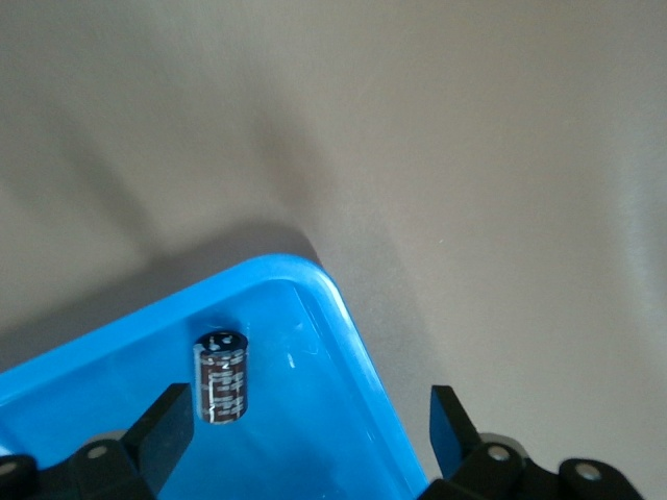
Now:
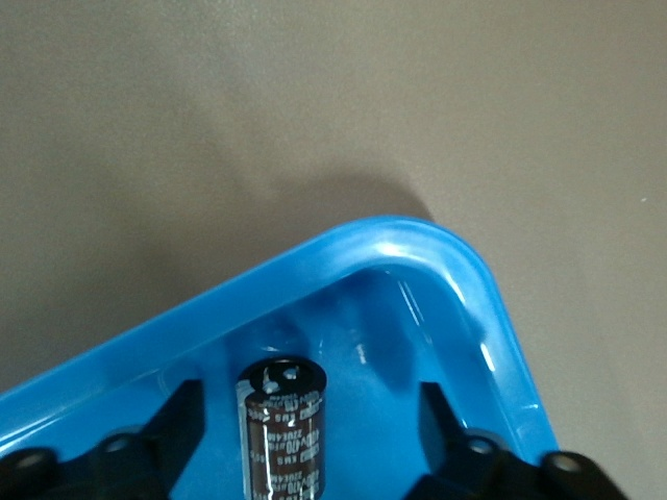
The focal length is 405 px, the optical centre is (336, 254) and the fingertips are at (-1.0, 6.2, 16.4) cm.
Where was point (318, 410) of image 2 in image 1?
[242, 360]
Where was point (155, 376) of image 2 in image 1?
[140, 342]
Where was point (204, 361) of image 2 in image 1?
[171, 333]
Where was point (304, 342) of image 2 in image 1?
[236, 322]
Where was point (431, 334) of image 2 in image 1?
[314, 321]
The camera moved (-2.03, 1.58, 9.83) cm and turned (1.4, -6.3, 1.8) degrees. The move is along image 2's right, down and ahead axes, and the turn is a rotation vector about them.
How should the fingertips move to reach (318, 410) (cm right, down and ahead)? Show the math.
In image 1: (242, 360)
Lens distortion: small
With the camera's turn undone = (242, 360) rotated by (-1.4, 6.3, -1.8) degrees = (291, 371)
Disparity in y = 371 - 410 = -39 px
Pixels from centre = 371 - 254 = 117 px
Depth = (focal length · move down - pixels from centre · move ahead) / disparity = (405 · 1.58 - 117 · 9.83) / (-39) = (639.9 - 1150.11) / (-39) = -510.21 / (-39) = 13.1 cm
Right of the camera = (x - centre x) · depth / focal length = (318 - 336) · 13.1 / 405 = -0.6 cm
Down from the camera = (y - centre y) · depth / focal length = (410 - 254) · 13.1 / 405 = 5.0 cm
Offset = (right, down, depth) - fingertips = (-0.6, 5.0, 13.1) - (-1.0, 6.2, 16.4) = (0.4, -1.2, -3.3) cm
Would the fingertips close on that exact spot? maybe
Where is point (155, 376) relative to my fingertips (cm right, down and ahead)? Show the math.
In image 1: (140, 342)
Lens distortion: small
With the camera's turn undone = (140, 342) rotated by (-1.4, 6.3, -1.8) degrees = (194, 353)
Disparity in x = 194 - 155 = 39 px
Pixels from centre = 194 - 336 = -142 px
Depth = (focal length · move right - pixels from centre · move ahead) / disparity = (405 · (-2.03) - (-142) · 9.83) / 39 = (-822.15 - (-1395.86)) / 39 = 573.71 / 39 = 14.7 cm
Right of the camera = (x - centre x) · depth / focal length = (155 - 336) · 14.7 / 405 = -6.6 cm
Down from the camera = (y - centre y) · depth / focal length = (376 - 254) · 14.7 / 405 = 4.4 cm
Offset = (right, down, depth) - fingertips = (-6.6, 4.4, 14.7) - (-1.0, 6.2, 16.4) = (-5.6, -1.8, -1.7) cm
Would the fingertips close on that exact spot? no
